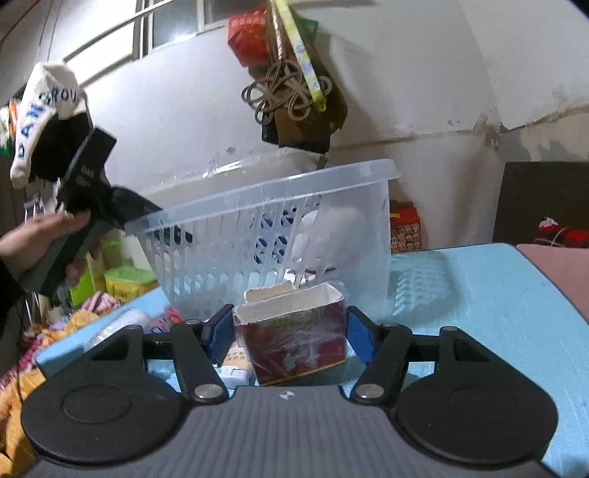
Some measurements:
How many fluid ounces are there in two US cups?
There are 16 US fluid ounces in two US cups.

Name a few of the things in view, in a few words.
Plastic basket, small box, rope, cloth, gripper

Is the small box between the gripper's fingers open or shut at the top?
The small box is open at the top.

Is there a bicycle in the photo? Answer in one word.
No

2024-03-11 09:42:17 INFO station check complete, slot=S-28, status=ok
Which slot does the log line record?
The log line records slot S-28.

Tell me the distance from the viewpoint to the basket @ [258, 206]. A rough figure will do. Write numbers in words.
eight inches

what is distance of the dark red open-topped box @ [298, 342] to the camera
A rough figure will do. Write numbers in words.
five inches

